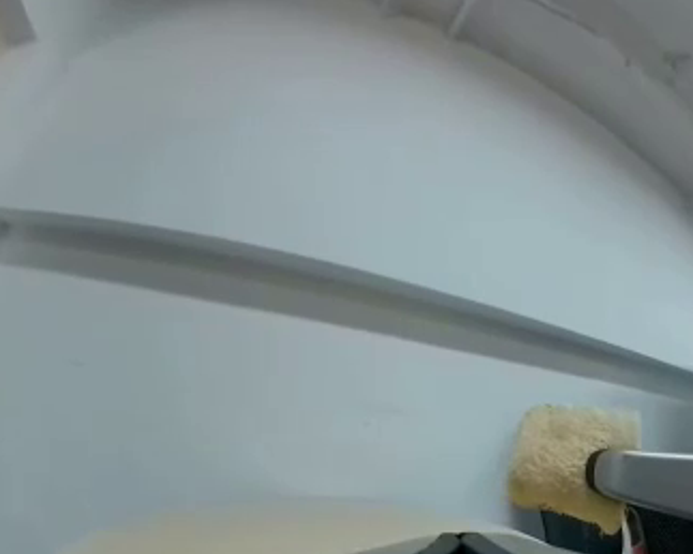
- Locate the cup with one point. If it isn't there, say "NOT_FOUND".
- NOT_FOUND
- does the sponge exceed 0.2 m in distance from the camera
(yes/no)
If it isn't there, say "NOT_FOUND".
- no
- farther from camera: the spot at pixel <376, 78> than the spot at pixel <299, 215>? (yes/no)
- yes
